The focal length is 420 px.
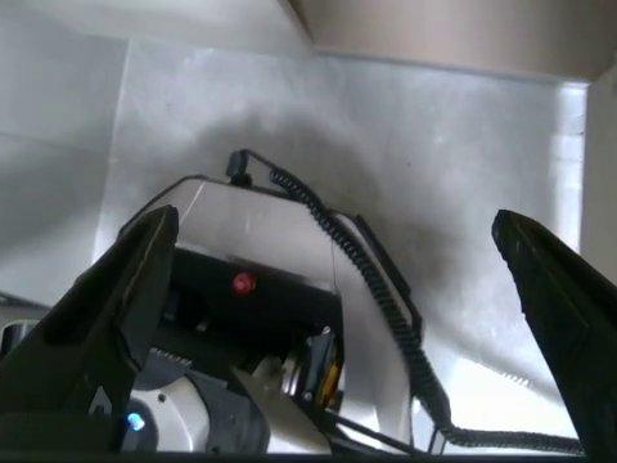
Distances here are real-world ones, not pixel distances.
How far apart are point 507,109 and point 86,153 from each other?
76.6 cm

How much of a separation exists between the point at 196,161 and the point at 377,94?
1.248 ft

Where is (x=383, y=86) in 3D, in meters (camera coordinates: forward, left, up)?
(0.715, -0.127, 0.246)

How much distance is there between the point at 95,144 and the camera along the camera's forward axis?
2.731 ft

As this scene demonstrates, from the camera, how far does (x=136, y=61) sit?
0.846 metres

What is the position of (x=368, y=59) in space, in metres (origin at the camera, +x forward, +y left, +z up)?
(0.715, -0.101, 0.292)

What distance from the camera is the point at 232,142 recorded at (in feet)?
2.687

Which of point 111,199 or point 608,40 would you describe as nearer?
point 608,40

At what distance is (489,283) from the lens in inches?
28.86

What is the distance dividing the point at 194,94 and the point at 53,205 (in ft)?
1.107

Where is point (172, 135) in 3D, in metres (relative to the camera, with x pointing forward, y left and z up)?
(0.854, 0.276, 0.195)

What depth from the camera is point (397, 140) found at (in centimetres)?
72.4

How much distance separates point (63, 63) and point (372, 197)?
58.7 cm

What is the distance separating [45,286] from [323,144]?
0.604m

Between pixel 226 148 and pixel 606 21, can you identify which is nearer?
pixel 606 21

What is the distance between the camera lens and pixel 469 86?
67.4 centimetres

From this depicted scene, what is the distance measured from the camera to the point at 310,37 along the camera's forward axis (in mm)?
722

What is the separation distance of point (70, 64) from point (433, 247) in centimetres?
71.8

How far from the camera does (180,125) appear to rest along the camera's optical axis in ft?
2.768

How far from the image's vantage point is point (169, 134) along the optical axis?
0.855m

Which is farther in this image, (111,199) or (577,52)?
(111,199)
